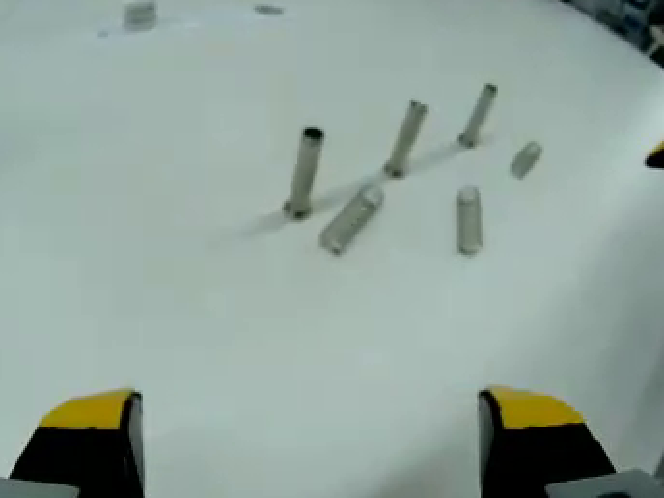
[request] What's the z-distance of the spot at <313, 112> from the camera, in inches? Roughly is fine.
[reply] Measured from the camera, the spot at <313, 112> is 12 in away.
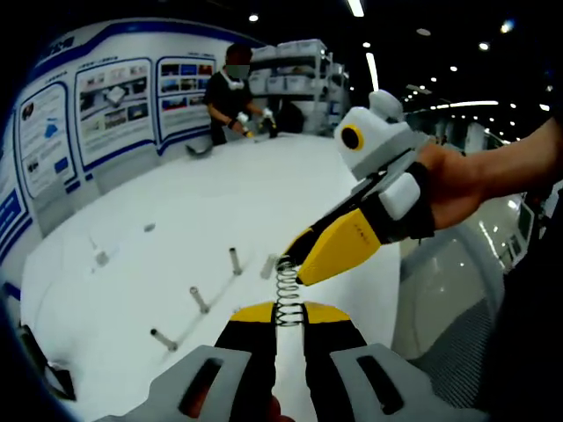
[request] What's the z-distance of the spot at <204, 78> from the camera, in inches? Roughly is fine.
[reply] Measured from the camera, the spot at <204, 78> is 73 in away.
